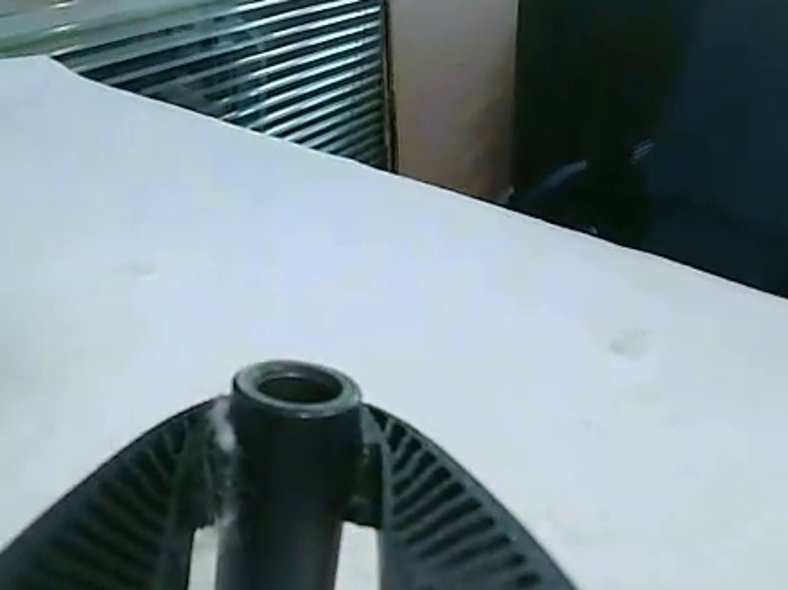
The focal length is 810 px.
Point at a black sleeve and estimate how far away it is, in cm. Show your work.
Location: (286, 488)
Endpoints: (218, 479), (347, 511)
Size in pixels = sqrt((347 - 218)^2 + (511 - 479)^2) = 133 px
Actual size ≈ 2.0 cm
Depth = focal length * actual size / size in pixels = 810 * 2.0 / 133 = 12.2 cm
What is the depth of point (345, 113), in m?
1.257
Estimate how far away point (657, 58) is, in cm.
57.5
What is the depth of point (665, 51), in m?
0.538
